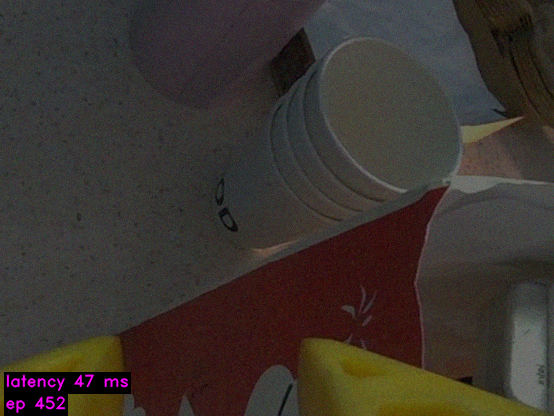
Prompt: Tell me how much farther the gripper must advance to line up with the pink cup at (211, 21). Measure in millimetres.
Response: 275 mm

